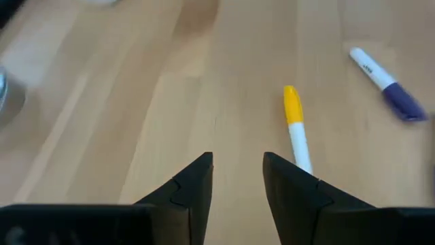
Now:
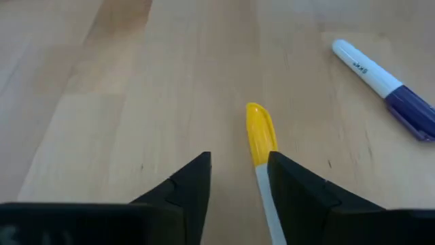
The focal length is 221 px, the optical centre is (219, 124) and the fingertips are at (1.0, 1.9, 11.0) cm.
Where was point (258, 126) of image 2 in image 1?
[292, 102]
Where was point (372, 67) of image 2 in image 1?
[375, 68]
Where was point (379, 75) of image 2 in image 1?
[380, 74]
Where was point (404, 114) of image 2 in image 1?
[394, 102]
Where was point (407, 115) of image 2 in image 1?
[396, 103]
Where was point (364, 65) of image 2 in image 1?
[371, 67]
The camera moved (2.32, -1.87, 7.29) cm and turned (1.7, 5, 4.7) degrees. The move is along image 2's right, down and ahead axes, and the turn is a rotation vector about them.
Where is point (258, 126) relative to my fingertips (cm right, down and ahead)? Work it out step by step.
Same point in image 1: (292, 102)
Lens distortion: small
Without the rotation = (292, 102) rotated by (-1.7, -5, -4.7) degrees = (269, 104)
Shift in y = 104 - 126 = -22 px
Pixels from centre = 104 - 124 = -20 px
Depth = (focal length · move down - pixels from centre · move ahead) / shift = (221 · (-1.87) - (-20) · 7.29) / (-22) = (-413.27 - (-145.8)) / (-22) = -267.47 / (-22) = 12.2 cm
Right of the camera = (x - centre x) · depth / focal length = (258 - 219) · 12.2 / 221 = 2.2 cm
Down from the camera = (y - centre y) · depth / focal length = (126 - 124) · 12.2 / 221 = 0.1 cm
Offset = (right, down, depth) - fingertips = (2.2, 0.1, 12.2) - (1.0, 1.9, 11.0) = (1.2, -1.8, 1.2) cm
Between the fingers? no
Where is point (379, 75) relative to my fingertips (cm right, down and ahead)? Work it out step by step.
Same point in image 1: (380, 74)
Lens distortion: small
Without the rotation = (380, 74) rotated by (-1.7, -5, -4.7) degrees = (347, 72)
Shift in x = 347 - 379 = -32 px
Pixels from centre = 347 - 219 = 128 px
Depth = (focal length · move right - pixels from centre · move ahead) / shift = (221 · 2.32 - 128 · 7.29) / (-32) = (512.72 - 933.12) / (-32) = -420.4 / (-32) = 13.1 cm
Right of the camera ≈ 9.6 cm
Down from the camera ≈ -3.0 cm
Offset = (right, down, depth) - fingertips = (9.6, -3.0, 13.1) - (1.0, 1.9, 11.0) = (8.6, -4.9, 2.1) cm
Between the fingers? no
